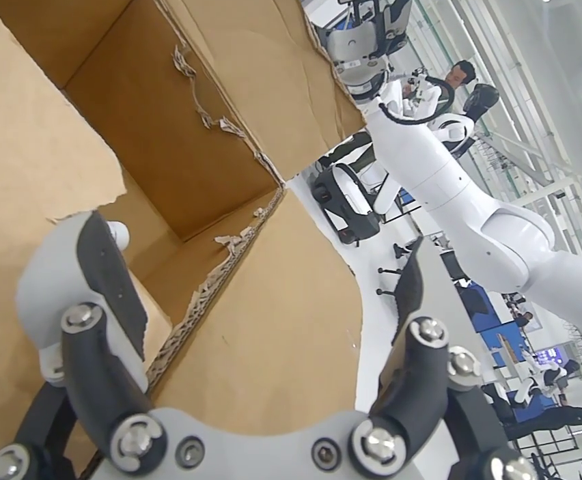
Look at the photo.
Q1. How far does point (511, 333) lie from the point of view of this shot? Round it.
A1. The camera is 632 cm from point (511, 333).

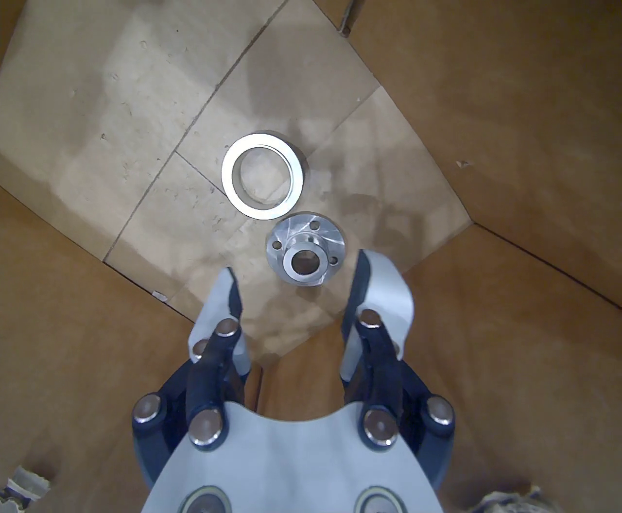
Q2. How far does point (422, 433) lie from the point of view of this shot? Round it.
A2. The camera is 6 cm from point (422, 433).

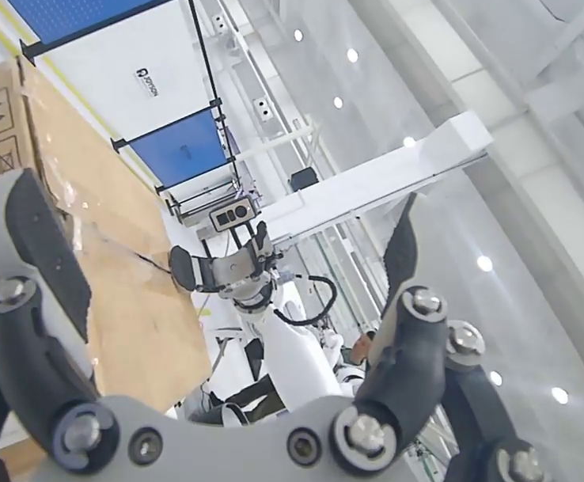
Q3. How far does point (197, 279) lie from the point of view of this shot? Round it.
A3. The camera is 48 cm from point (197, 279).

